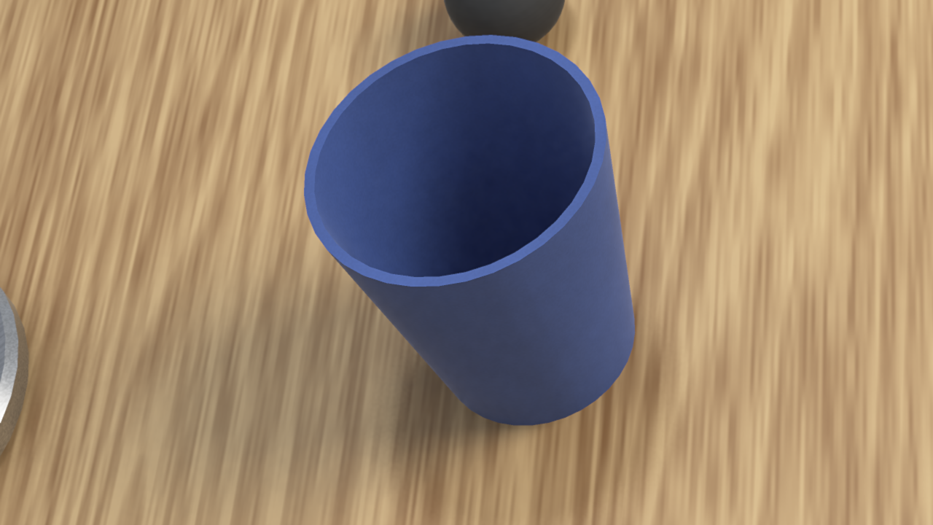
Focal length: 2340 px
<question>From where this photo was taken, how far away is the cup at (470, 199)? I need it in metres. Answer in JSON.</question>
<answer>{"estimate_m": 0.69}</answer>
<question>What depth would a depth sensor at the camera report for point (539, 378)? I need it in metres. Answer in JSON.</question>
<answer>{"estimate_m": 0.65}</answer>
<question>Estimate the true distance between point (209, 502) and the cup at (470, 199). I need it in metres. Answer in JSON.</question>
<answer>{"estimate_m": 0.12}</answer>
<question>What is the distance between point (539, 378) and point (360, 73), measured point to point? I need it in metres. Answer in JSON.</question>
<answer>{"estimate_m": 0.17}</answer>
